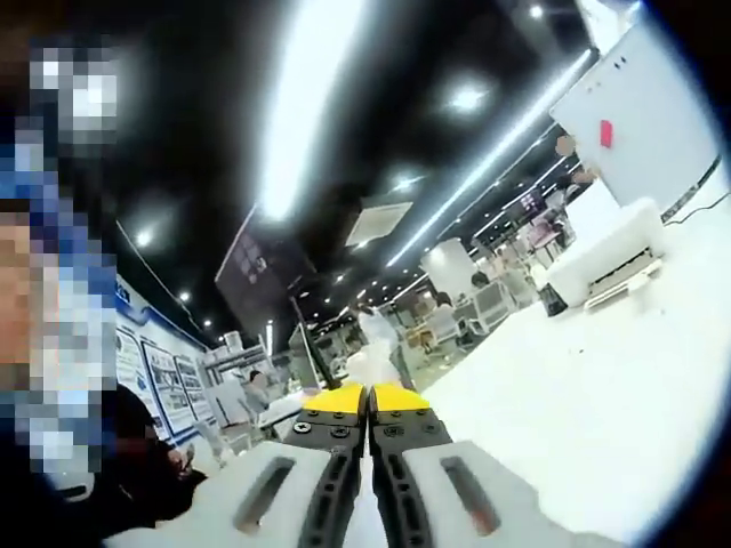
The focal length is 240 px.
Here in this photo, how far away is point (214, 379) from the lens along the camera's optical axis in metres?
3.718

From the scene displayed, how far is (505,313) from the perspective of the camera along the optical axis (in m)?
2.458

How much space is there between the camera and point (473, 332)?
114.80 inches

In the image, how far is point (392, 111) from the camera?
2069mm

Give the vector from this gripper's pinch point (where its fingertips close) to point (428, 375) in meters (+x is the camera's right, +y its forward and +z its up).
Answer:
(0.946, 3.271, -1.432)

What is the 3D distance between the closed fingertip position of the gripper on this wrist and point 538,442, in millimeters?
264

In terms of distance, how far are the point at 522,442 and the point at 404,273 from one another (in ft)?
15.712

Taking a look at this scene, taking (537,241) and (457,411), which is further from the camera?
(537,241)

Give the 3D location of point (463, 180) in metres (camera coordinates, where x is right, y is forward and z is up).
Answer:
(1.634, 3.611, 1.640)

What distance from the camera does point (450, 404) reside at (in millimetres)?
487

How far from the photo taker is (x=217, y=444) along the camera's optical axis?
5.866 ft

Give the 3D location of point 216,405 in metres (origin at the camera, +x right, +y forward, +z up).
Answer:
(-2.615, 3.176, -2.236)

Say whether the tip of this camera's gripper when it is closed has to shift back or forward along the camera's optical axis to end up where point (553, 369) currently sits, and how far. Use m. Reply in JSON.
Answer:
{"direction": "forward", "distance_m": 0.203}

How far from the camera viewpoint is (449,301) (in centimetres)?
372.1

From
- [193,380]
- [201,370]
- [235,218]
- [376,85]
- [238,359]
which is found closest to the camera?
[376,85]

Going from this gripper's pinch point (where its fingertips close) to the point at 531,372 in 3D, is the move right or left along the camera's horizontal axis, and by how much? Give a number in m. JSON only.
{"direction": "right", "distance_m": 0.330}

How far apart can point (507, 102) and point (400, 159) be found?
6.349 feet

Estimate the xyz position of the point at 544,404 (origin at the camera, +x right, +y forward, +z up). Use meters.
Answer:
(0.275, 0.258, -0.196)

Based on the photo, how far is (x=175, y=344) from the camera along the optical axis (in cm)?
271.3

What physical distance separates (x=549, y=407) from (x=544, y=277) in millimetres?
485

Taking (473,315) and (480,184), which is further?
(480,184)

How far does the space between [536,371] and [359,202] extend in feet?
10.027

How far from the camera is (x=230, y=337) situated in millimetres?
4092

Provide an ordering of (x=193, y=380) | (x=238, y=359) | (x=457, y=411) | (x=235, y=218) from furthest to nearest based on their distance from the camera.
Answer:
(x=238, y=359) → (x=193, y=380) → (x=235, y=218) → (x=457, y=411)

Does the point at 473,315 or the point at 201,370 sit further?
the point at 201,370

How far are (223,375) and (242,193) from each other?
12.290ft

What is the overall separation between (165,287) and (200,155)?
84.85 inches
